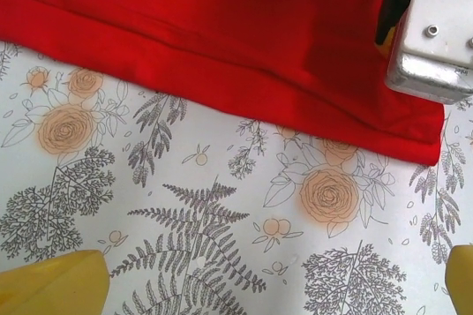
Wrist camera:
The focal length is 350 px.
How far should the fingers shift up or down, in the wrist frame, to be in line with the red t-shirt @ (206, 23) in millimetres?
up: 34
Left of the end effector or right of it, where's the red t-shirt @ (206, 23)?
left
Forward distance along the tool axis, fingertips to the red t-shirt @ (206, 23) in millimetres? Leave out the unit.
220
